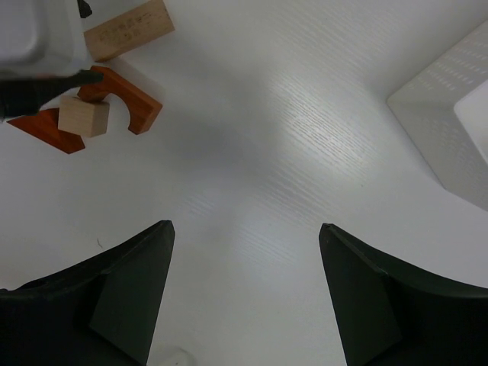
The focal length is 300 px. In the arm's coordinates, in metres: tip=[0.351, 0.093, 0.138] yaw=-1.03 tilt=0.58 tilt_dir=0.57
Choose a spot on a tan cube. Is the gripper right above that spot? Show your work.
Tan cube: pixel (81, 118)
Spot straight below the gripper: (248, 165)
Error right in the image ~ -0.143 m
Error up in the image ~ 0.047 m
Image right, in the arm's axes = (cos(yaw), sin(yaw)) = (cos(-1.03), sin(-1.03)) = (0.515, -0.857)
Image up, in the arm's axes = (-sin(yaw), cos(yaw)) = (0.857, 0.515)
Move = error right * image right + error up * image up = -0.143 * (0.515, -0.857) + 0.047 * (0.857, 0.515) = (-0.033, 0.147) m
Target = tip + move = (0.351, 0.093) + (-0.033, 0.147) = (0.318, 0.240) m
Distance to move = sqrt((-0.033)**2 + 0.147**2) = 0.151 m
Lined up (within 0.02 m)? 0.151 >= 0.02, so no
